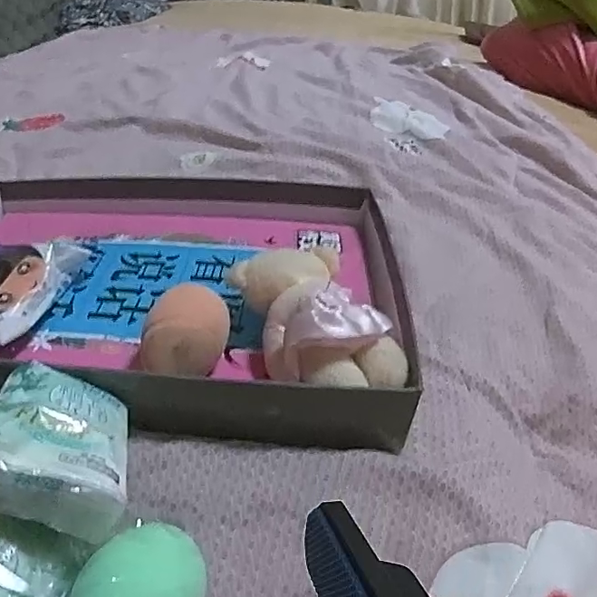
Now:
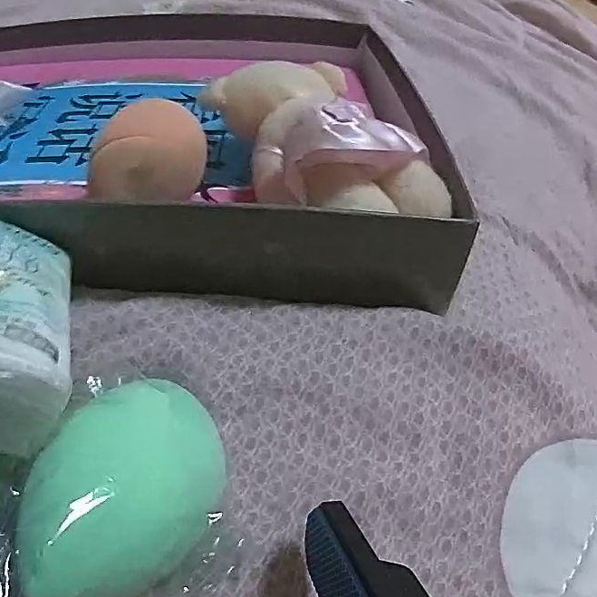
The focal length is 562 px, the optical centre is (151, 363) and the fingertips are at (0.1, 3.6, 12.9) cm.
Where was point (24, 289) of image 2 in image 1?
[98, 435]
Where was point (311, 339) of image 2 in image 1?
[296, 473]
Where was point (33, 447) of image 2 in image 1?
[97, 539]
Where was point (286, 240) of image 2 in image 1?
[282, 405]
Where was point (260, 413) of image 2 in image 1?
[258, 524]
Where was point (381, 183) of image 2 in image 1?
[355, 358]
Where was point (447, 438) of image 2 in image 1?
[390, 543]
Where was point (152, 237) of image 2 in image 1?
[187, 398]
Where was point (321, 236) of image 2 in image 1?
[307, 403]
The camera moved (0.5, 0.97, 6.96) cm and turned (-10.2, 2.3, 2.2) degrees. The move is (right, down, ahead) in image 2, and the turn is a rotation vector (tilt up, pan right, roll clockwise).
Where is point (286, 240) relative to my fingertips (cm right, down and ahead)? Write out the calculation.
In image 1: (282, 405)
Lens distortion: too large to triangulate
Depth by eye ~ 15.2 cm
Right of the camera ~ 3.8 cm
Down from the camera ~ -3.5 cm
From the fingertips = (right, down, depth) - fingertips = (3.8, -3.5, 15.2) - (0.1, 3.6, 12.9) = (3.7, -7.1, 2.3) cm
Between the fingers? no
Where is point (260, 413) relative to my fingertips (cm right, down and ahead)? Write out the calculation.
In image 1: (258, 524)
Lens distortion: too large to triangulate
Depth by eye ~ 14.8 cm
Right of the camera = (x - centre x) * depth / focal length = (260 - 151) * 14.8 / 562 = 2.9 cm
Down from the camera = (y - centre y) * depth / focal length = (413 - 363) * 14.8 / 562 = 1.3 cm
From the fingertips = (right, down, depth) - fingertips = (2.9, 1.3, 14.8) - (0.1, 3.6, 12.9) = (2.8, -2.3, 1.9) cm
Between the fingers? no
